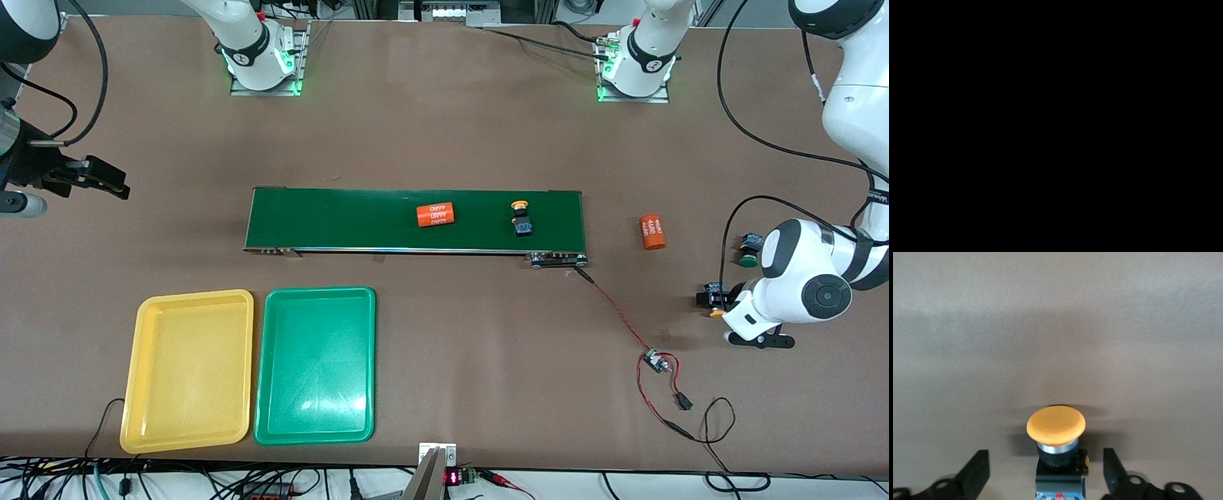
gripper move toward the yellow-capped button near <1056, 425> (centimetres; positive means left and down and forward):
[-0.8, -3.5, -3.3]
